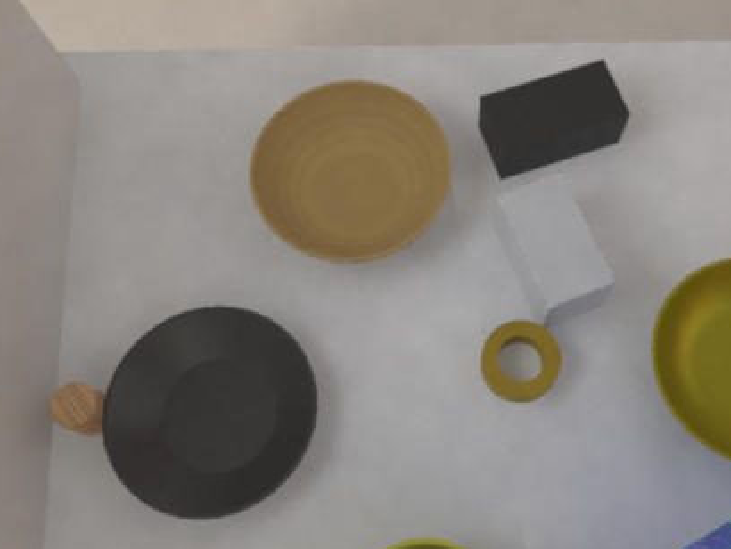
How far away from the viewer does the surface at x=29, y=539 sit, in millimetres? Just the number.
518
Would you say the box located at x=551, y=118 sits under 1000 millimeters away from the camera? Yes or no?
yes
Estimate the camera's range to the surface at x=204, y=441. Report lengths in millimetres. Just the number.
543
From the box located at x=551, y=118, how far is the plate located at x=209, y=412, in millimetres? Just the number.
318
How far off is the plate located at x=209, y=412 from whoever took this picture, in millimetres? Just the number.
550
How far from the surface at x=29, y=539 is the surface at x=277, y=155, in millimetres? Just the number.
306
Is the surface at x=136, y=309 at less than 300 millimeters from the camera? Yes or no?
no
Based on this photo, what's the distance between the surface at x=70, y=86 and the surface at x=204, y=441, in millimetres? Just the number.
298
